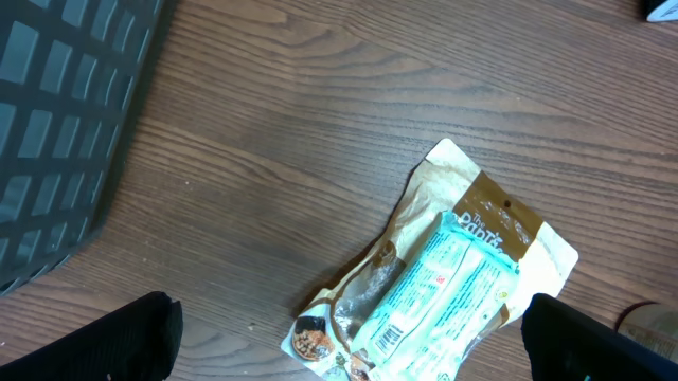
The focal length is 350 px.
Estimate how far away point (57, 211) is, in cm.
21.8
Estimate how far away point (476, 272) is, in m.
0.252
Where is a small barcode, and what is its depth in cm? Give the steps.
Pixel: (389, 339)
Opposite edges: (381, 349), (397, 328)
Apparent size = √((397 − 381)² + (349 − 328)²) = 26 px
Real size ≈ 2.0 cm
Depth = focal length × real size ÷ apparent size = 350 × 2.0 ÷ 26 = 26.9 cm
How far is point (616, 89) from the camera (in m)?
0.298
